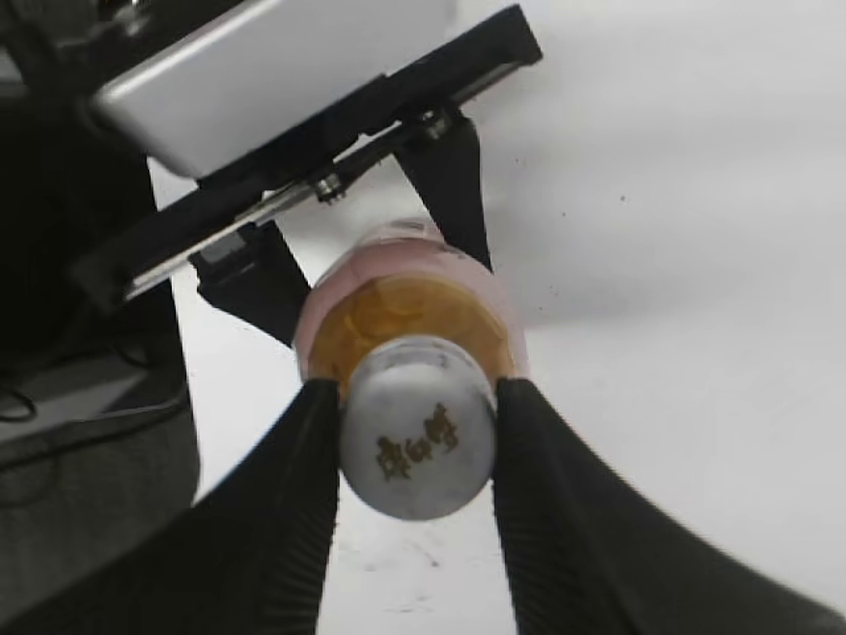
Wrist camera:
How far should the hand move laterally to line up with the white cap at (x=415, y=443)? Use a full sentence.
Compared with the fingertips, the white cap at (x=415, y=443) sits off to the side by 1 millimetre left.

